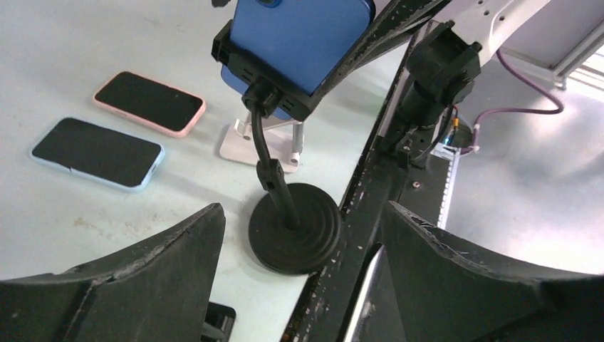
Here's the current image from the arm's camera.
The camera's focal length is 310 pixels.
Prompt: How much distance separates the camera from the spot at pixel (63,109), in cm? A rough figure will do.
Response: 43

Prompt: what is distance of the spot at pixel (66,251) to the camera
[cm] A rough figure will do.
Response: 34

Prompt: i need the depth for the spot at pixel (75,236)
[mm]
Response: 344

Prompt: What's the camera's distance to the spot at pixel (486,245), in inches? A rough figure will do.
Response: 16

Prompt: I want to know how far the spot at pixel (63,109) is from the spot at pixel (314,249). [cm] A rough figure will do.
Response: 40

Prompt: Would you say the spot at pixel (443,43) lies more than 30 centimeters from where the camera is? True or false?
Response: True.

